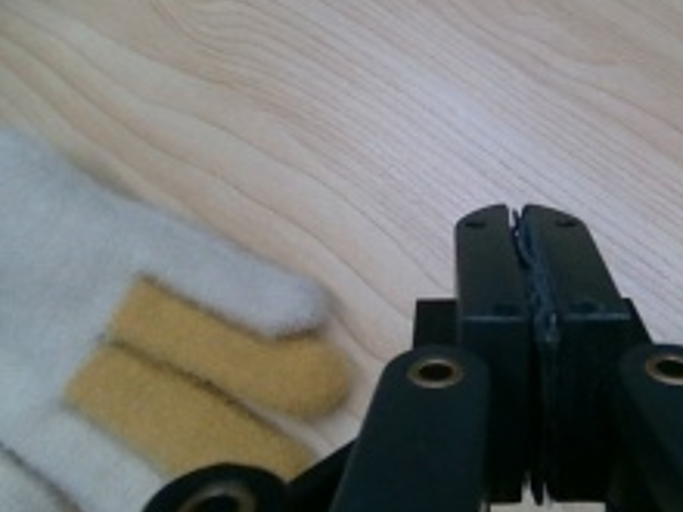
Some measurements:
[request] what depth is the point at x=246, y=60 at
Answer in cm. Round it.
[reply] 25 cm.
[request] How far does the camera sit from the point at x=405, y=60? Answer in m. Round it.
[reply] 0.24 m.
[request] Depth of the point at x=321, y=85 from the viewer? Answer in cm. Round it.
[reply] 24 cm.
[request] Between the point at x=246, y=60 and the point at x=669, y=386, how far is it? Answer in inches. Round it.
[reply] 9 in.
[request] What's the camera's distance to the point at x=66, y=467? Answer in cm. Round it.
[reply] 18 cm.
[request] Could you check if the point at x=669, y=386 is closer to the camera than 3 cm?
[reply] Nope.
